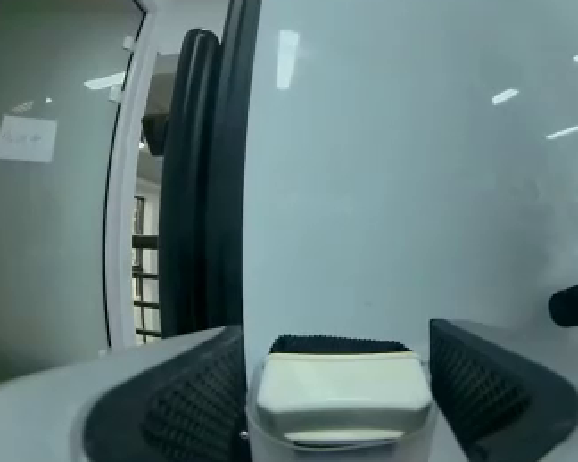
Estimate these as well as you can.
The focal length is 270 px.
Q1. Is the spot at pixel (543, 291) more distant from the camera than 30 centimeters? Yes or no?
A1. no

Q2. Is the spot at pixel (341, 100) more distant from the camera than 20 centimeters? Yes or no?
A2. no

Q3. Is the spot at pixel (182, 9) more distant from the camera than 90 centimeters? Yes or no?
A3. yes

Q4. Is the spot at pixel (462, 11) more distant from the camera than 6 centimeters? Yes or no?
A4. yes

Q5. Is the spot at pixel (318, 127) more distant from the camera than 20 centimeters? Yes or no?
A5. no

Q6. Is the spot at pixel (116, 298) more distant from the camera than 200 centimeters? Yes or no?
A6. no

